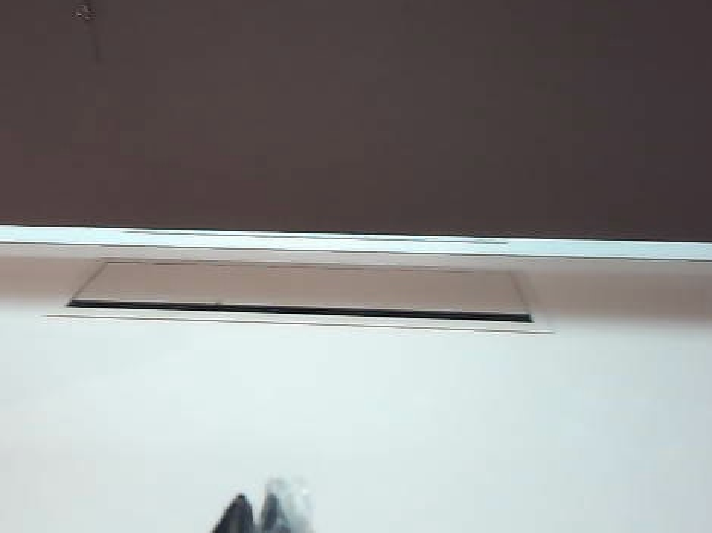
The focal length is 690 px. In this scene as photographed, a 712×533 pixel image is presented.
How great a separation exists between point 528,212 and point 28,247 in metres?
0.479

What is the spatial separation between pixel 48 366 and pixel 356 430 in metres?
0.220

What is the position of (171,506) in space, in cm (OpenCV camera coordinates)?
(-9.4, 12.2, 35.4)

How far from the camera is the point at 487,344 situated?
0.512 meters

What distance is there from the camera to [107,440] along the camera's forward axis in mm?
401

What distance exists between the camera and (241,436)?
40.8 centimetres

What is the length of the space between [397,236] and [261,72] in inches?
7.77

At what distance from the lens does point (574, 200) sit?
642 millimetres

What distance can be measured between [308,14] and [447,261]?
0.832 ft

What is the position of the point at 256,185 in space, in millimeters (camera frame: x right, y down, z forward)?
(-93, -76, 640)

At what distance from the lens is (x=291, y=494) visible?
0.366 metres

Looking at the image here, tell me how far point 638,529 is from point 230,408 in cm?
23.3

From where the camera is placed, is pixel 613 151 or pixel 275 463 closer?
pixel 275 463

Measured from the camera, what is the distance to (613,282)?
0.618m

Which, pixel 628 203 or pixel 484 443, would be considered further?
pixel 628 203

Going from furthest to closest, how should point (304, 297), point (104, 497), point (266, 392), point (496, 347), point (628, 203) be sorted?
1. point (628, 203)
2. point (304, 297)
3. point (496, 347)
4. point (266, 392)
5. point (104, 497)

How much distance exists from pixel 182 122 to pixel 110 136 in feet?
0.226

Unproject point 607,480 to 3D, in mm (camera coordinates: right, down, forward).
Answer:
(134, 114, 383)

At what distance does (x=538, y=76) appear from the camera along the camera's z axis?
0.595 meters

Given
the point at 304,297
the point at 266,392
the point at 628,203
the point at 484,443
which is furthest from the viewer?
the point at 628,203

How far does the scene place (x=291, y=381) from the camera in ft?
1.515

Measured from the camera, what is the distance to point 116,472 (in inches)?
14.81

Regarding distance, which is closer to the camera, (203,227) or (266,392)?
(266,392)
